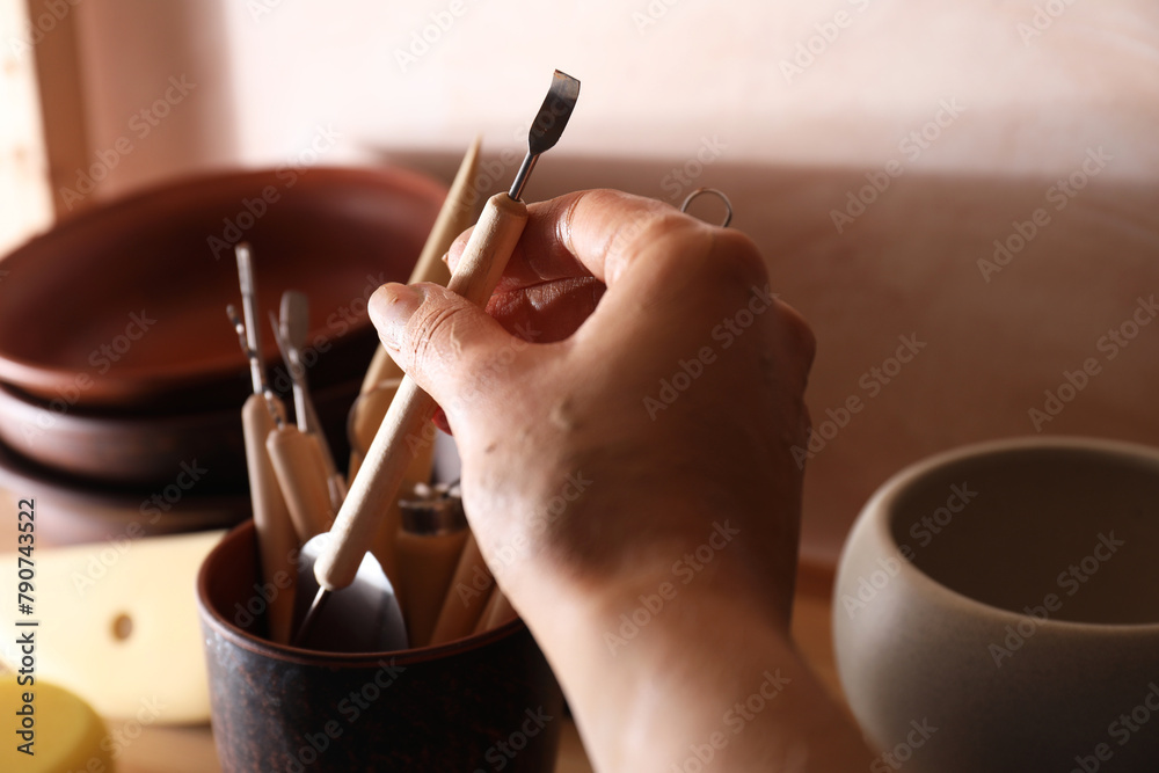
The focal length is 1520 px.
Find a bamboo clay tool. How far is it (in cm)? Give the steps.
Pixel: (408, 394)
Opposite edges: (301, 635), (570, 79)
Size in pixels = √((570 - 301)² + (635 - 79)²) = 618 px
Actual size ≈ 17.5 cm
Distance from the camera = focal length · actual size / size in pixels = 1520 · 17.5 / 618 = 43.0 cm
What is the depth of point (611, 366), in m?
0.392
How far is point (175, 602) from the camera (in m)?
0.611
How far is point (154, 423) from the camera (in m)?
0.618
